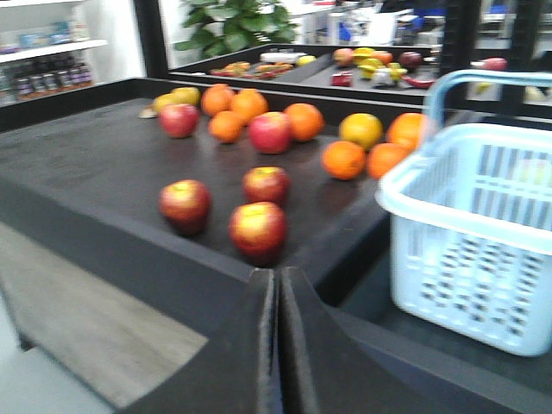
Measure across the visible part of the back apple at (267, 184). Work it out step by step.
Physical size ≈ 7.2 cm
Edges: (242, 182), (288, 186)
Apparent size = sqrt((288 - 242)^2 + (186 - 182)^2) = 46 px
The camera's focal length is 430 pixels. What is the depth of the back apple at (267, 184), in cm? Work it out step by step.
Distance = focal length * physical size / apparent size = 430 * 7.2 / 46 = 67.3 cm
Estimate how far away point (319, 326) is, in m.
0.09
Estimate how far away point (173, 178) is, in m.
0.87
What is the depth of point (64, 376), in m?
1.30
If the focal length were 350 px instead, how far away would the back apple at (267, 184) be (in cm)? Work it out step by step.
Distance = focal length * physical size / apparent size = 350 * 7.2 / 46 = 54.8 cm
